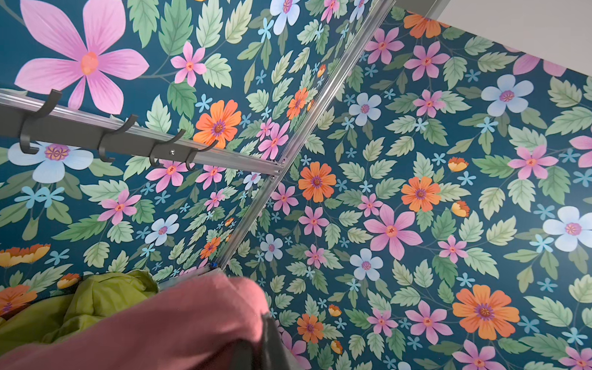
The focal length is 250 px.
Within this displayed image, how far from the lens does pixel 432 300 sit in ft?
2.300

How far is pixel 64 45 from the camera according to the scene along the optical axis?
0.230 m

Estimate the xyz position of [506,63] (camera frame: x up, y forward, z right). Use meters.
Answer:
(0.260, 0.647, 0.478)

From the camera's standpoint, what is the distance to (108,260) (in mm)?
454

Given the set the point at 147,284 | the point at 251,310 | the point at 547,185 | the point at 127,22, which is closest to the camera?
the point at 251,310

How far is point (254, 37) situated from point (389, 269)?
0.651 metres

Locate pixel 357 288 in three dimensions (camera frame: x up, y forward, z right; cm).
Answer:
(-29.4, 76.7, 17.8)

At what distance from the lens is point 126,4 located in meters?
0.254

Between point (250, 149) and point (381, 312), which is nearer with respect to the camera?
point (250, 149)

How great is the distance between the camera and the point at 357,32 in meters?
0.726

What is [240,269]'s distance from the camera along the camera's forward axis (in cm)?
91.0

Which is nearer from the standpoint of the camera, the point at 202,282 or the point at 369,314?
the point at 202,282

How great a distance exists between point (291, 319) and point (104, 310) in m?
0.593

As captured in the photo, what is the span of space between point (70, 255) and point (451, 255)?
33.23 inches

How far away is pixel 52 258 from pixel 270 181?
0.584m

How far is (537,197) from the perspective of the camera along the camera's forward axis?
0.630m

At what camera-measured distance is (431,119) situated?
27.59 inches

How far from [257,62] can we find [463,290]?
0.711m

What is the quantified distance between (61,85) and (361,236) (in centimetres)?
73.1

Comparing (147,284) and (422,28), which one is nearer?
(147,284)

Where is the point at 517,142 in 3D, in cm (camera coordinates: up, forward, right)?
(9.0, 64.2, 50.0)

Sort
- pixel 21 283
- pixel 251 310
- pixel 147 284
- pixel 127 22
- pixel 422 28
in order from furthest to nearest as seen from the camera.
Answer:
pixel 422 28 → pixel 147 284 → pixel 21 283 → pixel 127 22 → pixel 251 310

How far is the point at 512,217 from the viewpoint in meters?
0.645
